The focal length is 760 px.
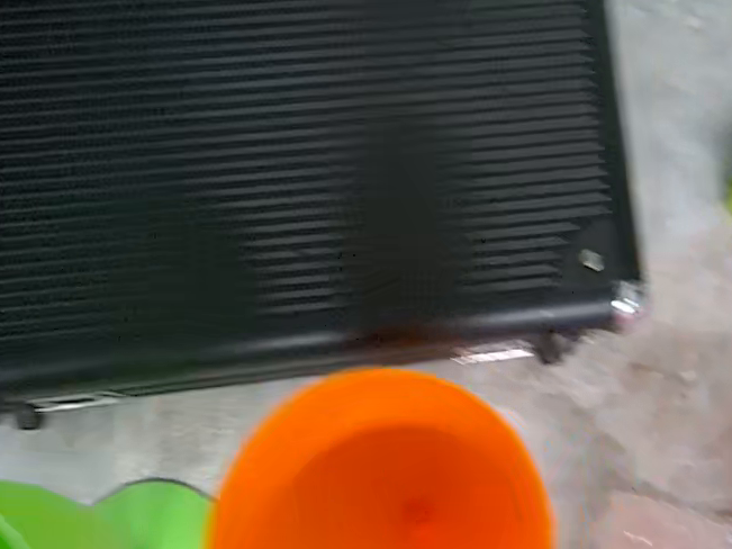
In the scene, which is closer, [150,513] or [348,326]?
[348,326]

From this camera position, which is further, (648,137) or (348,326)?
(648,137)

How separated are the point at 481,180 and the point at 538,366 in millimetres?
91

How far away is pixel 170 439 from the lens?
1.192ft

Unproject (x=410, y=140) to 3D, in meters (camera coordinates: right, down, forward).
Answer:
(0.021, -0.049, 0.312)

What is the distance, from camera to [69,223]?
0.32 m

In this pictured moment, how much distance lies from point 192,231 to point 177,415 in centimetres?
9.2

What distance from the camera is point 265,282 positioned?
0.31 meters

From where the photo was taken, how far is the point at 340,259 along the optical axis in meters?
0.31

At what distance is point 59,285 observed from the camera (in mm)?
318

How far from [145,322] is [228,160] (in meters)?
0.07

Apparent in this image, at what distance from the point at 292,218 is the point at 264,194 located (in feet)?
0.05

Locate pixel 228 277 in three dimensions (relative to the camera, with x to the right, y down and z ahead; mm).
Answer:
(-49, 3, 311)

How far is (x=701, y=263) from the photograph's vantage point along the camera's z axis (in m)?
0.34

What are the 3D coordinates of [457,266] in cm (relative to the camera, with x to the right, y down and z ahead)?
(3.8, -0.2, 30.0)

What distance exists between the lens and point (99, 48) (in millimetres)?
336

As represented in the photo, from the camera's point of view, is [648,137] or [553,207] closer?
[553,207]

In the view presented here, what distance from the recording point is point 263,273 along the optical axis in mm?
309

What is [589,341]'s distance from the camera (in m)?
0.34

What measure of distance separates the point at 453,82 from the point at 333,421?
0.16m

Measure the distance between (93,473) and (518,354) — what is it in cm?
19.6
